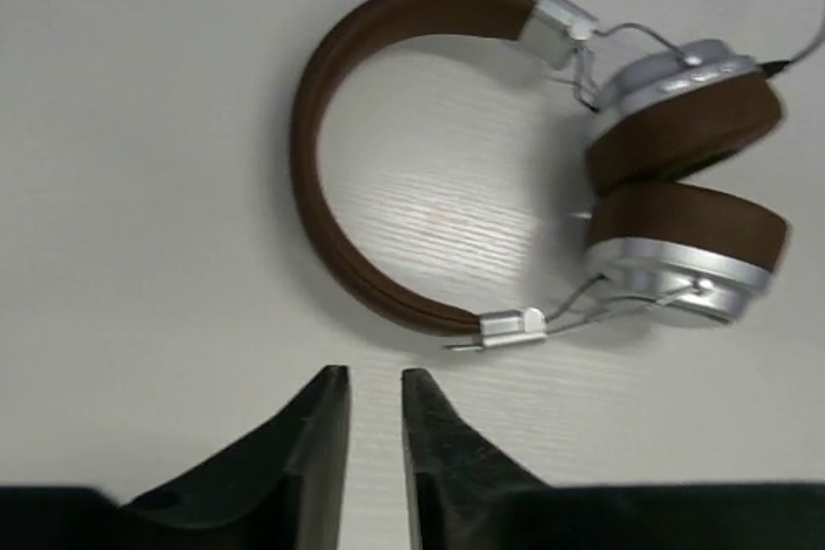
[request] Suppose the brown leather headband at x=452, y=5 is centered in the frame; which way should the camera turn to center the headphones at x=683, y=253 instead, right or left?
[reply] Right.
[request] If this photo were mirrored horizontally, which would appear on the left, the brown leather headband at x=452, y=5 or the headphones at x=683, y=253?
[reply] The headphones.
